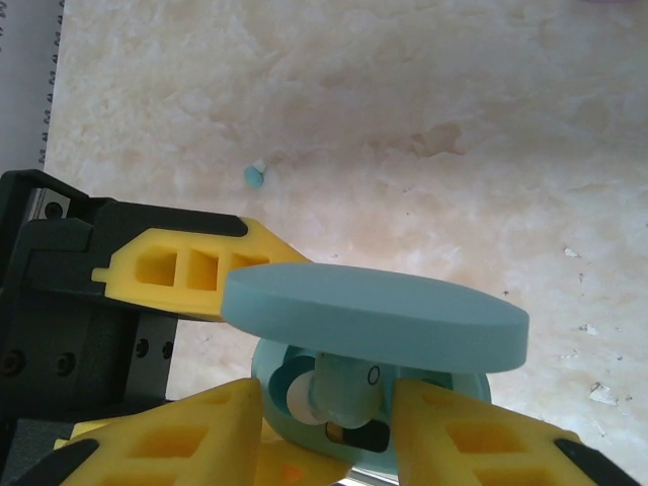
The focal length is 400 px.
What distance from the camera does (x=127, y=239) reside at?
102 mm

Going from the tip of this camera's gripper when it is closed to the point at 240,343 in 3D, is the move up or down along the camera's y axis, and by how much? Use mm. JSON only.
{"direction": "down", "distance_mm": 58}

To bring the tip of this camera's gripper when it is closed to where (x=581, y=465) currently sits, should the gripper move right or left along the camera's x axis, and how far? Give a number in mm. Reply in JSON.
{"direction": "right", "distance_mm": 36}

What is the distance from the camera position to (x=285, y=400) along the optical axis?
0.337 feet

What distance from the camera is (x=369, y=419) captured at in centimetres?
9.1

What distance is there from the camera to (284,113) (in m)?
0.382

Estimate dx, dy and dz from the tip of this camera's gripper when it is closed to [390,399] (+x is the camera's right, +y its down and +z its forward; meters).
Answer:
(0.015, 0.001, 0.001)

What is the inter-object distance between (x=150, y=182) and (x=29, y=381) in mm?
384

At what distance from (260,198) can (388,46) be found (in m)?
0.179

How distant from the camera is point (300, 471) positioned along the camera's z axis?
0.093m

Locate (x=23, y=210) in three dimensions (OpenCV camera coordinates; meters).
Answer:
(-0.085, -0.010, 0.111)

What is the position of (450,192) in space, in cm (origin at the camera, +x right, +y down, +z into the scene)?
(10.0, -4.3, 31.5)

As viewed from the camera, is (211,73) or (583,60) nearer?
(583,60)

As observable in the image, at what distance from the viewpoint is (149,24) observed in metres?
0.467

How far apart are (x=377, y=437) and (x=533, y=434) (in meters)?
0.039

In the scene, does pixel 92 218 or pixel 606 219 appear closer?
pixel 92 218

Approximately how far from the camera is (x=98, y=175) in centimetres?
48.6

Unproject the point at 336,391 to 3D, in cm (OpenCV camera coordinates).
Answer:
(0.3, 3.2, 8.8)

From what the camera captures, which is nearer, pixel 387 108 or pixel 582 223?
pixel 582 223

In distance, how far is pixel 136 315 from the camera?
136 mm

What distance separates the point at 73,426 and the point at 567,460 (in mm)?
100

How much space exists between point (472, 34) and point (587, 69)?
0.291 feet

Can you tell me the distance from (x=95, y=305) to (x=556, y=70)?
0.329 m

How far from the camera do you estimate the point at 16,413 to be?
0.097m

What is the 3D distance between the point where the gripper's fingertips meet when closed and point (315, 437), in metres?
0.013

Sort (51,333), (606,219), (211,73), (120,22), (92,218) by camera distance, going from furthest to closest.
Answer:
(120,22) > (211,73) > (606,219) > (92,218) > (51,333)

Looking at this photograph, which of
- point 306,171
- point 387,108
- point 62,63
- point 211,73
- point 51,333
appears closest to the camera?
point 51,333
